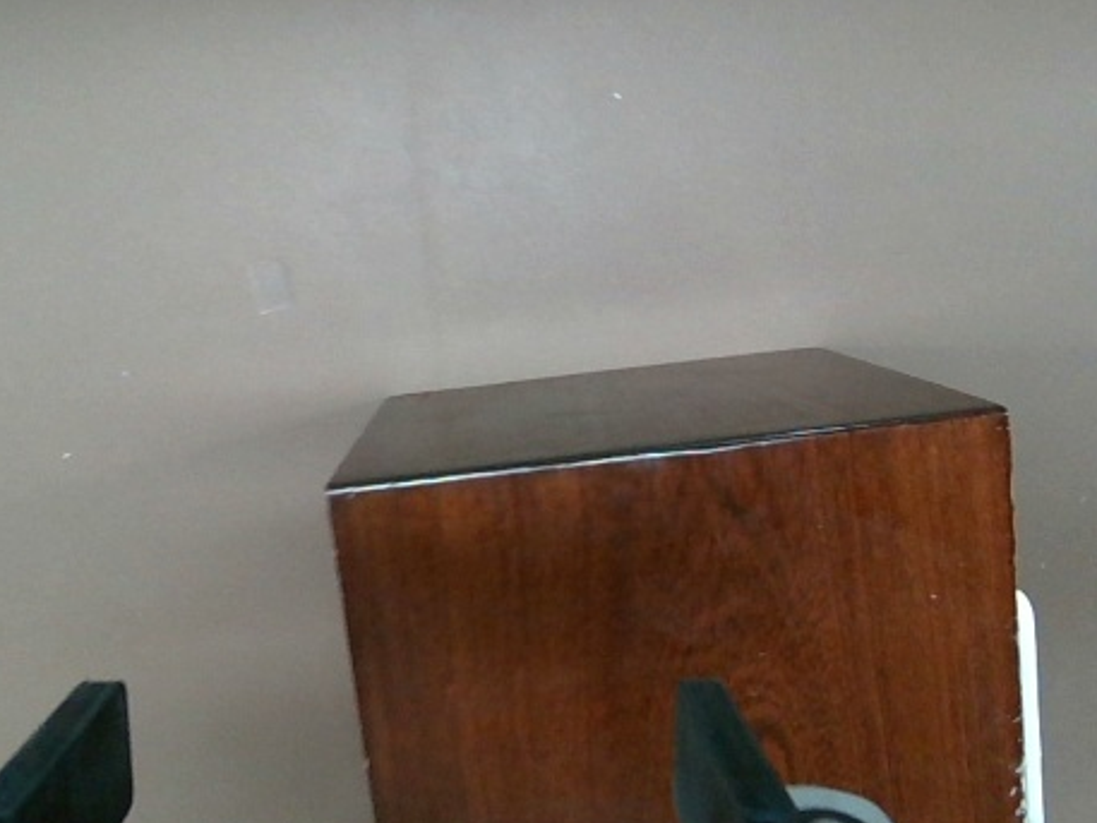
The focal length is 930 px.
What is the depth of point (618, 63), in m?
0.527
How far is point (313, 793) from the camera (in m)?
0.593
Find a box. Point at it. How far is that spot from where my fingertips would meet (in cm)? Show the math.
Where the fingertips would meet: at (398, 719), depth ≈ 16.4 cm
Box: at (690, 622), depth ≈ 35.3 cm
Forward = object depth − fingertip depth = 35.3 − 16.4 = 18.9 cm
Right of the fingertips ≈ 9.9 cm
Down from the fingertips ≈ 3.5 cm
Straight-line distance = √(forward² + right² + down²) = √(18.9² + 9.9² + 3.5²) = 21.6 cm
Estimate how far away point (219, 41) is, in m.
0.532
